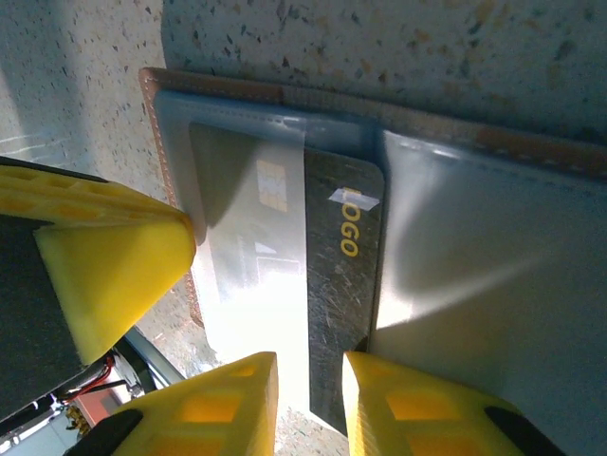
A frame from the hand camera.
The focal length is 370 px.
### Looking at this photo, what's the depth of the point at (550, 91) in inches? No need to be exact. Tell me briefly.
2 inches from the camera.

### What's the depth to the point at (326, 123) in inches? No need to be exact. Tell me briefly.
Somewhere near 3 inches.

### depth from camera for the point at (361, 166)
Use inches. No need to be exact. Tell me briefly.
Estimated at 3 inches.

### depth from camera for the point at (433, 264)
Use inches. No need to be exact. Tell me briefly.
The point at (433, 264) sits about 3 inches away.

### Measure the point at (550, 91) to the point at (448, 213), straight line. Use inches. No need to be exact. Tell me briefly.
~1 inch

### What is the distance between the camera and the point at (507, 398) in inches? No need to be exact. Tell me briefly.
3 inches or so.

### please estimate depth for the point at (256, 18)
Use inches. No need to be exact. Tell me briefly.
Somewhere near 3 inches.

